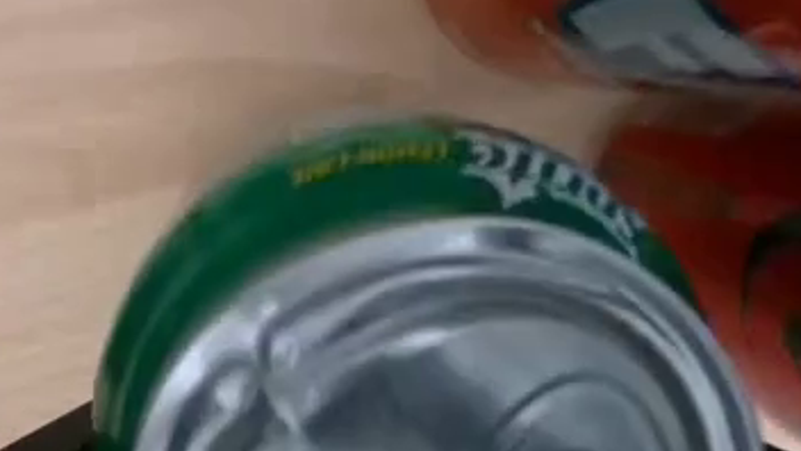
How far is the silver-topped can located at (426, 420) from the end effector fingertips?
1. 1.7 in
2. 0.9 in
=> 1
